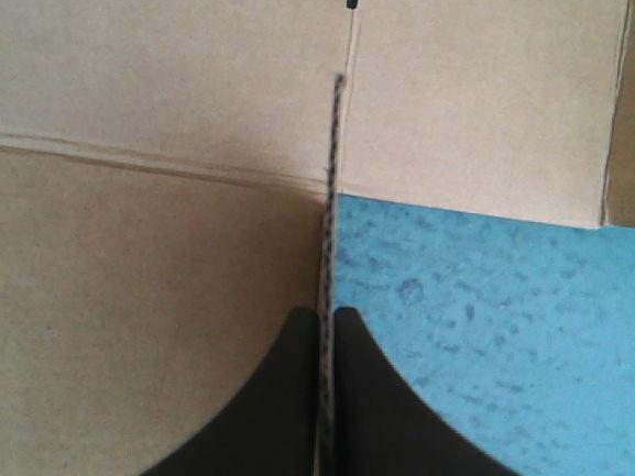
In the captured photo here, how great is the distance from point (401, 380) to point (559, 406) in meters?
0.150

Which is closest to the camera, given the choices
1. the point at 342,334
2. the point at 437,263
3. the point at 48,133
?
the point at 342,334

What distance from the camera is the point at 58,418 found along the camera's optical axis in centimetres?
16.5

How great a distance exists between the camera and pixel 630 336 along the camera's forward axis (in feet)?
0.712

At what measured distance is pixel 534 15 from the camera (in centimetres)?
18.9

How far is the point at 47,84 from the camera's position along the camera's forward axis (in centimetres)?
15.3

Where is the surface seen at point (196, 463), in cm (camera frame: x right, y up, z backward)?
(-1.4, -2.7, -6.7)

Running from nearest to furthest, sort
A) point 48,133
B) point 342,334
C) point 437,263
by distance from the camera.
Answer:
point 342,334, point 48,133, point 437,263

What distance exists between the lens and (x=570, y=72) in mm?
196

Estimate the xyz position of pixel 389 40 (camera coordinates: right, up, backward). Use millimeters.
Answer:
(24, 66, -177)

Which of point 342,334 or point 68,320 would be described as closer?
point 342,334

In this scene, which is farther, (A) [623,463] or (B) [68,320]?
(A) [623,463]

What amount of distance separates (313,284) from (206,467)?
116mm

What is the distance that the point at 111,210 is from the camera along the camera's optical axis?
162mm

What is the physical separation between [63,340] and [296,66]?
109 millimetres

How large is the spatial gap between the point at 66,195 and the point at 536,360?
0.563 ft

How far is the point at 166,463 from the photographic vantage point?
0.220ft

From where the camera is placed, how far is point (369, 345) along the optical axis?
10.1 centimetres

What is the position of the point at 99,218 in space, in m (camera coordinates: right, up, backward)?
(-0.064, 0.006, -0.161)

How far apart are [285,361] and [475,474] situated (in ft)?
0.129

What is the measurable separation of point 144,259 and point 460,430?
4.99 inches

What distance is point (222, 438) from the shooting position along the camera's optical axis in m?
0.073

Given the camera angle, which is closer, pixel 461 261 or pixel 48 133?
pixel 48 133
